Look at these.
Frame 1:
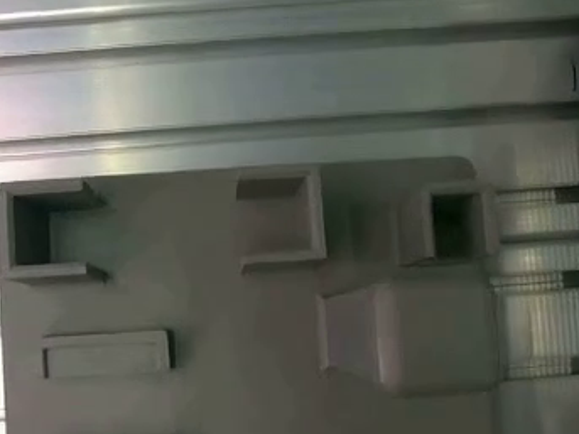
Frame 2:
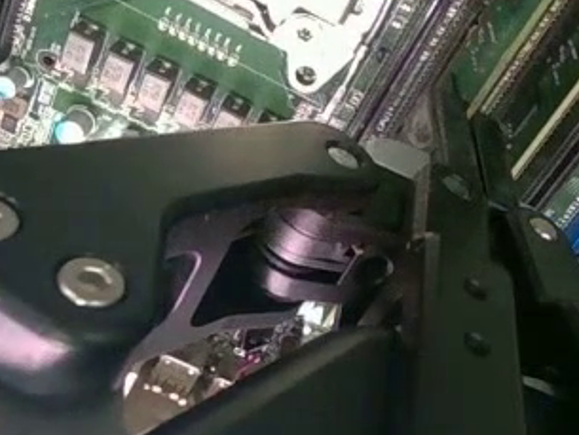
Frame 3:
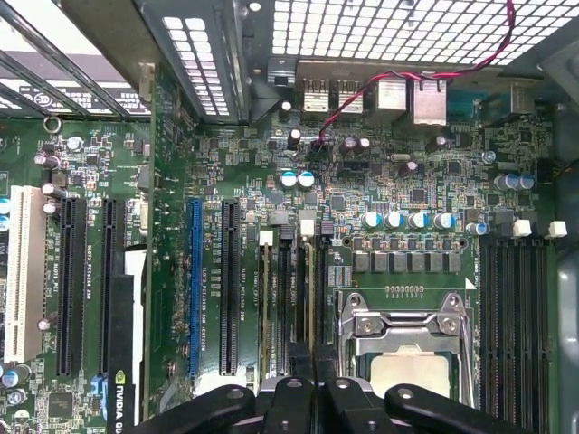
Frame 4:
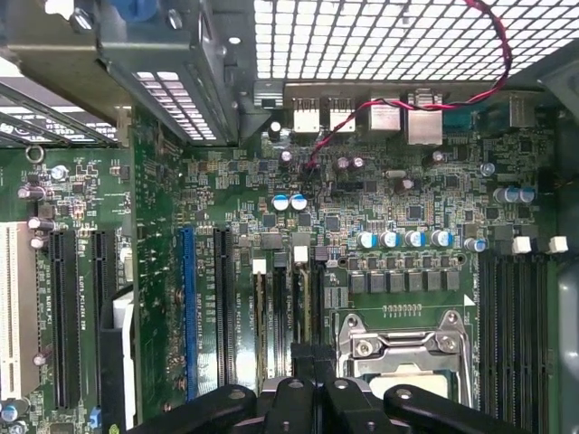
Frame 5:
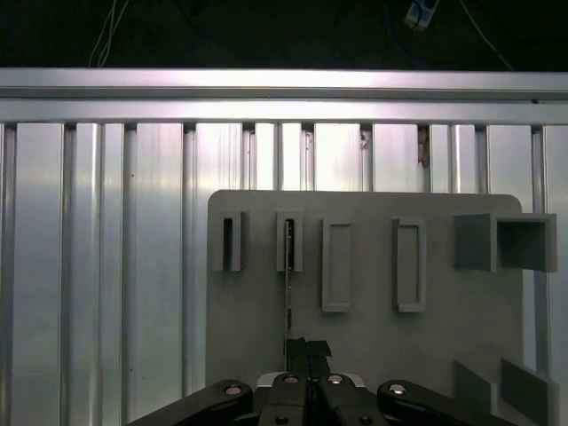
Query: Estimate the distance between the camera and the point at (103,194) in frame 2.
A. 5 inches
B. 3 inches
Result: B. 3 inches
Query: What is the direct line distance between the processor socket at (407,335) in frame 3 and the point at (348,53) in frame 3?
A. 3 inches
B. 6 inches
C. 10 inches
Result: B. 6 inches
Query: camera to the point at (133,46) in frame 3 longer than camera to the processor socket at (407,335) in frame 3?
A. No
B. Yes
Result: A. No
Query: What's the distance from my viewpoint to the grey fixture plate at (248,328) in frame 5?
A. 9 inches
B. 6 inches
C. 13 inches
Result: A. 9 inches
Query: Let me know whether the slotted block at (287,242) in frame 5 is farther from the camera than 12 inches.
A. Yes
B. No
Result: B. No
